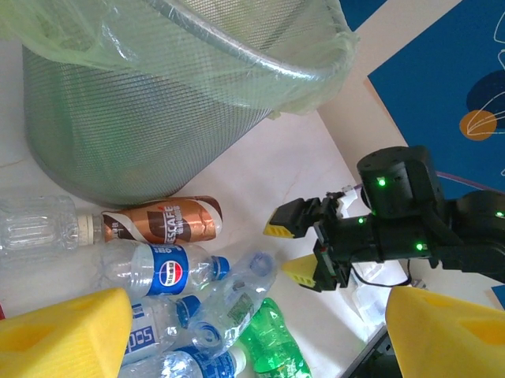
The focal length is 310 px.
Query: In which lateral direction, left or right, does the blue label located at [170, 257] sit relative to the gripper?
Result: Left.
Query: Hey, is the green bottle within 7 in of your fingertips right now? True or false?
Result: False.
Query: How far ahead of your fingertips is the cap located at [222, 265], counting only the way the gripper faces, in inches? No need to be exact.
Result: 9 in.
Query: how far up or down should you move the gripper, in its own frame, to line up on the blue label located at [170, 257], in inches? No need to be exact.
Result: Down 5 in.
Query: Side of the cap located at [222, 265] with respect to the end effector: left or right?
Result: Left.
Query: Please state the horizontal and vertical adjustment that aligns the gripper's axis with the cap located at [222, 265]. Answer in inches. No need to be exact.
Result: Left 2 in and down 7 in.
